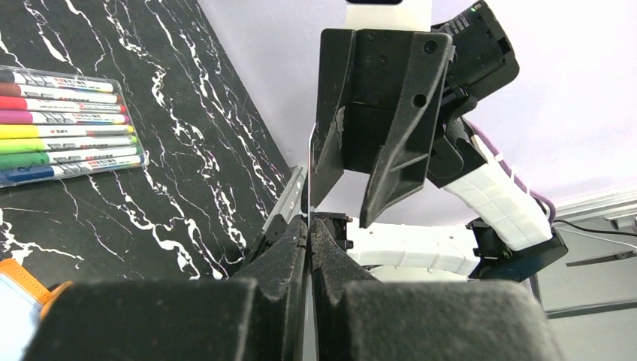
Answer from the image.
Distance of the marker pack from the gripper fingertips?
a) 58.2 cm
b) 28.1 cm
b
